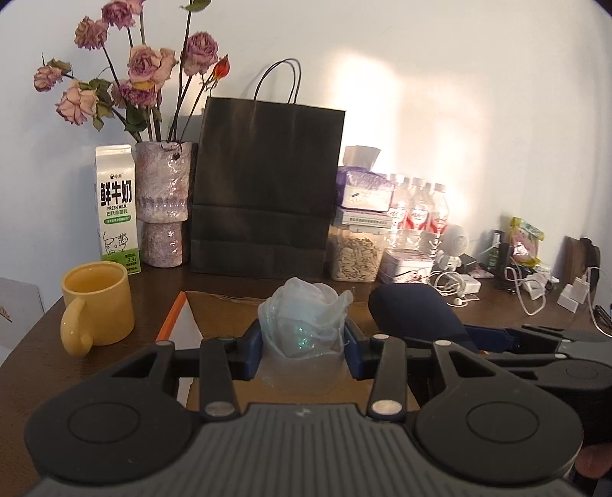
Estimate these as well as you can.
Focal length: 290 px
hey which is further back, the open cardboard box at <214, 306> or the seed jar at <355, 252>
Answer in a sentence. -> Of the open cardboard box at <214, 306> and the seed jar at <355, 252>, the one with the larger depth is the seed jar.
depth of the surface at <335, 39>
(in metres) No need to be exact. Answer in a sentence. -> The scene depth at the surface at <335, 39> is 0.49 meters.
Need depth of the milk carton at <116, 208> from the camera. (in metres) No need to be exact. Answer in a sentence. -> From the lens, the milk carton at <116, 208> is about 0.40 meters away.
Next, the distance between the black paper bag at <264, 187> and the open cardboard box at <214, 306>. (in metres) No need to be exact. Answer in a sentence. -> The actual distance between the black paper bag at <264, 187> and the open cardboard box at <214, 306> is close to 0.25 meters.
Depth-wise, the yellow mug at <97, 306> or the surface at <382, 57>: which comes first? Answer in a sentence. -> Checking the yellow mug at <97, 306> against the surface at <382, 57>, the one with less depth is the yellow mug at <97, 306>.
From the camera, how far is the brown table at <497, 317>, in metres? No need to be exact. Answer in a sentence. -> The brown table at <497, 317> appears at a camera distance of 0.48 meters.
